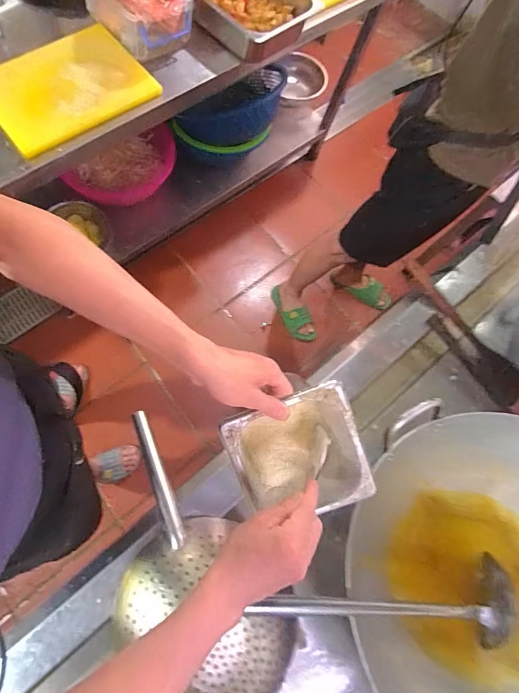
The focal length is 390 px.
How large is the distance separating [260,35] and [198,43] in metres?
0.225

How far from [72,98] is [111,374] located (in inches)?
40.03

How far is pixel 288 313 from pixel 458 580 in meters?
1.128

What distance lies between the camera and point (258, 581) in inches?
17.46

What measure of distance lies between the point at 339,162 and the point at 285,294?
1.108 m

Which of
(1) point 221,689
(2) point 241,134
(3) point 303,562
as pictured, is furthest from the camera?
(2) point 241,134

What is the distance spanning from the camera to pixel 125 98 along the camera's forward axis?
929mm

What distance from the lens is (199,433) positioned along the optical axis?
1.558m

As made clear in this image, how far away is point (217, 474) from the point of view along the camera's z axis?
0.744 metres

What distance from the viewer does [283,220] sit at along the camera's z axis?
8.341ft

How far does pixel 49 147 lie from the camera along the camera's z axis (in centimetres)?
86.1

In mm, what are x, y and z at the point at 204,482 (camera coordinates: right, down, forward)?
(-110, 242, 734)

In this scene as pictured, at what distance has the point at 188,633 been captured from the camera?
16.04 inches

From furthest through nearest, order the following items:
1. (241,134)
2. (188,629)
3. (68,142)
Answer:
(241,134), (68,142), (188,629)

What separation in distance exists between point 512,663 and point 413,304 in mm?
608

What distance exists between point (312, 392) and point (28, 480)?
336 mm

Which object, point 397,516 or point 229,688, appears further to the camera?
point 397,516

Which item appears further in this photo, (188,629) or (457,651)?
(457,651)

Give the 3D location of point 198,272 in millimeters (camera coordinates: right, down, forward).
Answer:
(-307, -361, 1818)

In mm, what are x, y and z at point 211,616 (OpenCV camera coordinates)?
(-55, 266, 417)

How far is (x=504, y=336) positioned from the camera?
0.988m

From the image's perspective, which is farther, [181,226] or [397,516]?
[181,226]

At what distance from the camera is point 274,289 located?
1768 millimetres
